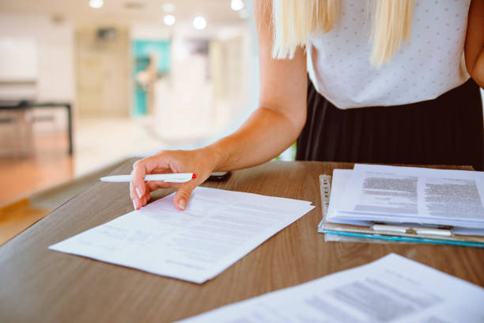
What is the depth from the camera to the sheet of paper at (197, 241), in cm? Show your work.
Edges: (49, 247), (313, 206)
Physical size across the line of sight ≈ 31.3 cm
Size in the image = sqrt((313 - 49)^2 + (247 - 206)^2) = 267 px
Focal length ≈ 450 px
Distance = focal length * physical size / size in the image = 450 * 31.3 / 267 = 52.8 cm
